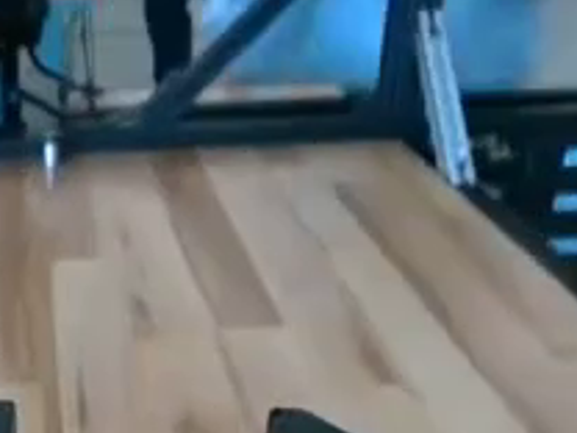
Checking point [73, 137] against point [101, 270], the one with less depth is point [101, 270].
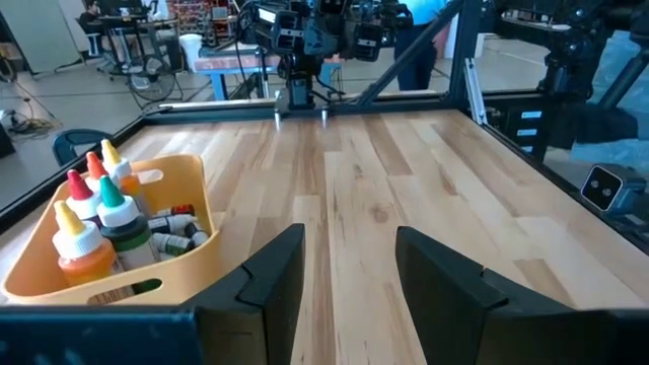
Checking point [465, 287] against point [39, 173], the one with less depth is point [465, 287].
